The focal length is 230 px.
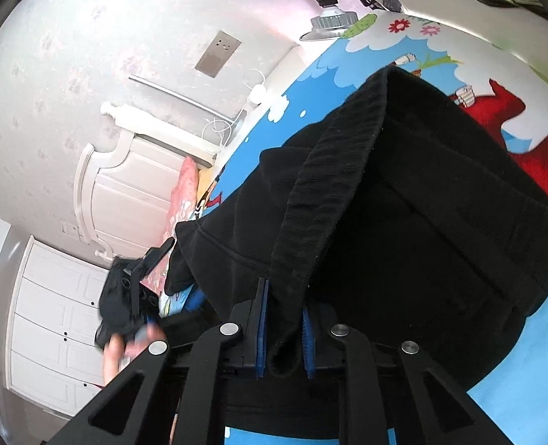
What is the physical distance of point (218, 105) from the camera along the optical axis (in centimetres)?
80.3

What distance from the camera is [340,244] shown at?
0.145 m

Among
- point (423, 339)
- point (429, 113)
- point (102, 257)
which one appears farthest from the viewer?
point (102, 257)

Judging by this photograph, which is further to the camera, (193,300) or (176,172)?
(176,172)

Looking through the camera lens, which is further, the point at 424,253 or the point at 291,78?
the point at 291,78

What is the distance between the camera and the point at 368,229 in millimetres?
131

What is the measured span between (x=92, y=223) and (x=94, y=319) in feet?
3.754

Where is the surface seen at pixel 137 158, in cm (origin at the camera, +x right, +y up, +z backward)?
(-63.4, 30.0, -91.1)

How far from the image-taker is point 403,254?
11.0 centimetres

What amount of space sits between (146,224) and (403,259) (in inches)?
58.85

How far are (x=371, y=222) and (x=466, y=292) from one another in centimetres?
7.1

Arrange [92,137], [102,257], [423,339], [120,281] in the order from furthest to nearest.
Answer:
1. [102,257]
2. [92,137]
3. [120,281]
4. [423,339]

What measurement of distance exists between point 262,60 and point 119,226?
133.7cm

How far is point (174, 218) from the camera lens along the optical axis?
33.94 inches

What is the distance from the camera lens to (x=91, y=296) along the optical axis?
171.8 centimetres

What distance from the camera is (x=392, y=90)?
137 millimetres

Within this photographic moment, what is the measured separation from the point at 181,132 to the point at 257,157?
63.6cm

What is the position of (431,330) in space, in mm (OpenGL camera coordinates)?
(77, -53, -84)

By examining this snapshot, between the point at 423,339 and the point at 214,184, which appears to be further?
the point at 214,184

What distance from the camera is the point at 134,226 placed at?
1.333 m

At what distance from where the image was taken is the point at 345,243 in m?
0.142

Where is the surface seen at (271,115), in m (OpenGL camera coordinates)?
(-0.005, 0.205, -0.408)

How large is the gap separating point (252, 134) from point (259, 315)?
0.433m
